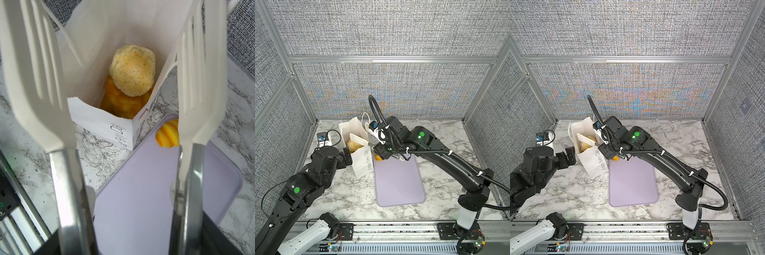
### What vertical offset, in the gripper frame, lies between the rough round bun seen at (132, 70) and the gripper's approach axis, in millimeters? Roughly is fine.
up 51

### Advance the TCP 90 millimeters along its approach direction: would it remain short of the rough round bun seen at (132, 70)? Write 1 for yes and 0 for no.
1

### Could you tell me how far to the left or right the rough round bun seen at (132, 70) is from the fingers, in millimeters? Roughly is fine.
left 9

